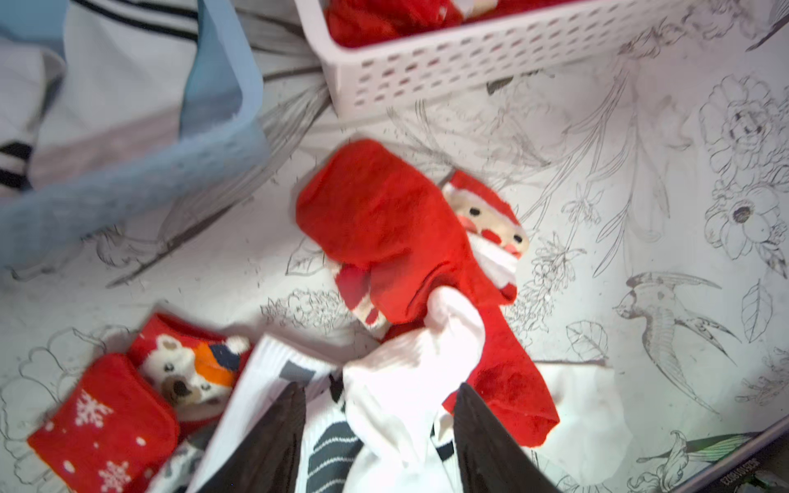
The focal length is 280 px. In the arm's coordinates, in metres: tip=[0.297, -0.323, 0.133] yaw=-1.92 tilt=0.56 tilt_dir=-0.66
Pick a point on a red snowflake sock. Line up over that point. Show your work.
Red snowflake sock: at (108, 440)
Where the gripper would land: (352, 321)
Offset right in the picture ≈ -0.147 m
Offset up in the picture ≈ -0.056 m
Picture right, in the arm's axes = (cos(yaw), sin(yaw)) = (cos(-1.92), sin(-1.92)) = (-0.342, -0.940)
Picture up, in the arm's axes = (-sin(yaw), cos(yaw)) = (0.940, -0.342)
Move = offset right × picture right + offset up × picture up = -0.147 × (-0.342, -0.940) + (-0.056) × (0.940, -0.342) = (-0.002, 0.157) m
Target = tip + move = (0.297, -0.323) + (-0.002, 0.157) = (0.295, -0.166) m
Length of the move = √((-0.002)² + 0.157²) = 0.157 m
Lined up already (within 0.02 m)? 0.157 ≥ 0.02, so no
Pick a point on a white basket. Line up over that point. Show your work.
White basket: at (409, 69)
Where the gripper would land: (352, 321)
Offset right in the picture ≈ 0.027 m
Offset up in the picture ≈ 0.148 m
Picture right, in the arm's axes = (cos(yaw), sin(yaw)) = (cos(-1.92), sin(-1.92)) = (-0.342, -0.940)
Picture up, in the arm's axes = (-sin(yaw), cos(yaw)) = (0.940, -0.342)
Move = offset right × picture right + offset up × picture up = 0.027 × (-0.342, -0.940) + 0.148 × (0.940, -0.342) = (0.130, -0.076) m
Target = tip + move = (0.297, -0.323) + (0.130, -0.076) = (0.427, -0.399) m
Length of the move = √(0.130² + (-0.076)²) = 0.151 m
Lined up already (within 0.02 m)? 0.151 ≥ 0.02, so no
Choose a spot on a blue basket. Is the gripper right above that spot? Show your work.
Blue basket: at (53, 221)
Where the gripper would land: (352, 321)
Offset right in the picture ≈ -0.157 m
Offset up in the picture ≈ 0.063 m
Picture right, in the arm's axes = (cos(yaw), sin(yaw)) = (cos(-1.92), sin(-1.92)) = (-0.342, -0.940)
Picture up, in the arm's axes = (-sin(yaw), cos(yaw)) = (0.940, -0.342)
Move = offset right × picture right + offset up × picture up = -0.157 × (-0.342, -0.940) + 0.063 × (0.940, -0.342) = (0.113, 0.126) m
Target = tip + move = (0.297, -0.323) + (0.113, 0.126) = (0.410, -0.197) m
Length of the move = √(0.113² + 0.126²) = 0.169 m
Lined up (within 0.02 m)? 0.169 ≥ 0.02, so no
